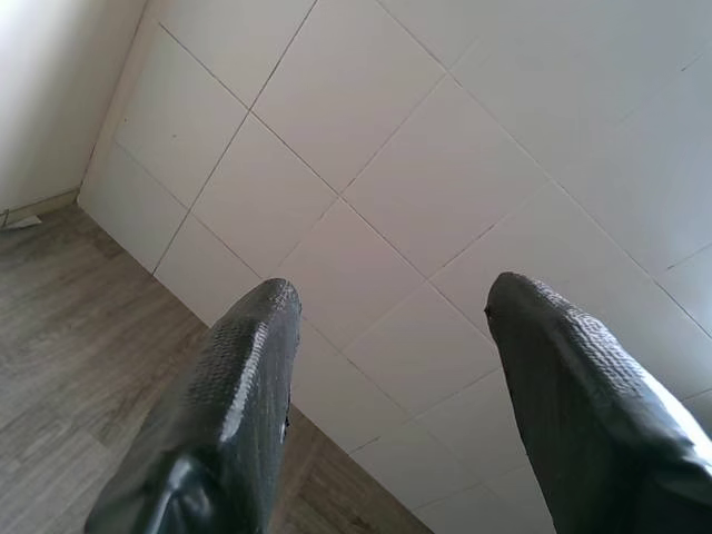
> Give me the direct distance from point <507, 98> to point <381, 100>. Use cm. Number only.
18.2
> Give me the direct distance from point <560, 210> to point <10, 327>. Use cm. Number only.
89.5
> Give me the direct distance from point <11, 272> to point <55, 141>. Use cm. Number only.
24.9
